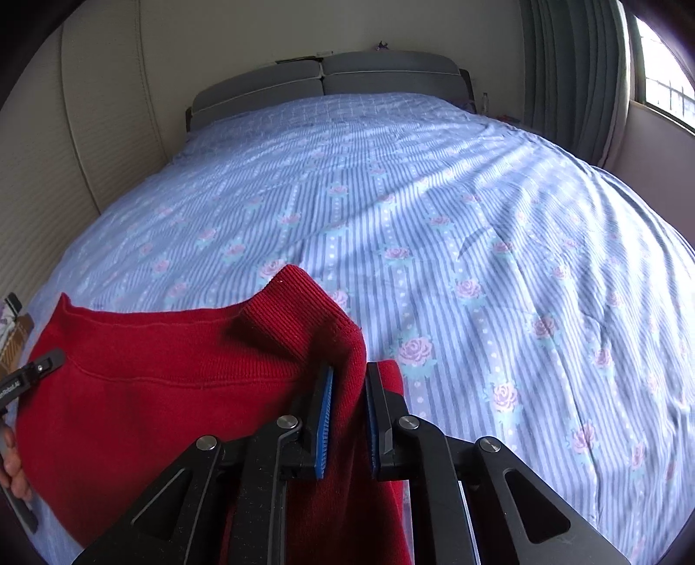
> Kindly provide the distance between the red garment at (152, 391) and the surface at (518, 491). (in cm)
17.1 centimetres
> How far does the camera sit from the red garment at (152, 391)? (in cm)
The red garment at (152, 391) sits about 11.4 centimetres away.
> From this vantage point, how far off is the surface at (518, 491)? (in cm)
4.6 centimetres from the camera.
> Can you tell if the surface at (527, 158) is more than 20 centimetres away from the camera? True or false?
True.
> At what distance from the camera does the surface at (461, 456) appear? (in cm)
Estimated at 6.3 centimetres.
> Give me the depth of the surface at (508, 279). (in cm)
Roughly 18.9 centimetres from the viewpoint.
